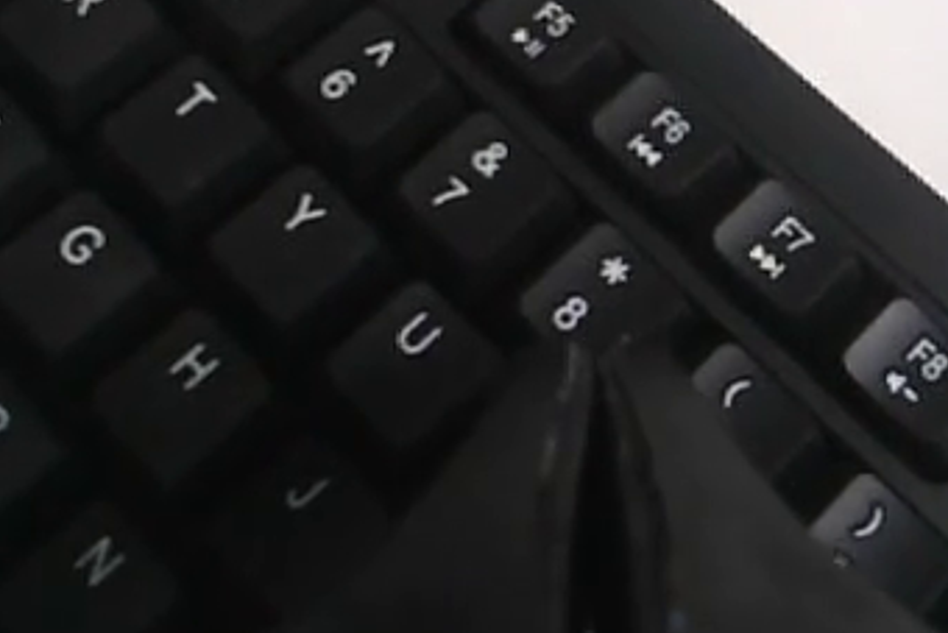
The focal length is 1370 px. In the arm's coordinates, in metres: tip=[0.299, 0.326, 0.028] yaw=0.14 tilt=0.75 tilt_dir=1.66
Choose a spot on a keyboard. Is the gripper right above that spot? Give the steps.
Keyboard: at (177, 93)
Where the gripper would land: (576, 537)
Offset right in the image ≈ -0.046 m
Offset up in the image ≈ 0.048 m
Image right, in the arm's axes = (cos(yaw), sin(yaw)) = (cos(0.14), sin(0.14)) = (0.990, 0.140)
Image up, in the arm's axes = (-sin(yaw), cos(yaw)) = (-0.140, 0.990)
Move = offset right × image right + offset up × image up = -0.046 × (0.990, 0.140) + 0.048 × (-0.140, 0.990) = (-0.052, 0.041) m
Goal = tip + move = (0.299, 0.326) + (-0.052, 0.041) = (0.247, 0.367) m
Length of the move = √((-0.052)² + 0.041²) = 0.066 m
Lined up (within 0.02 m)? 0.066 ≥ 0.02, so no
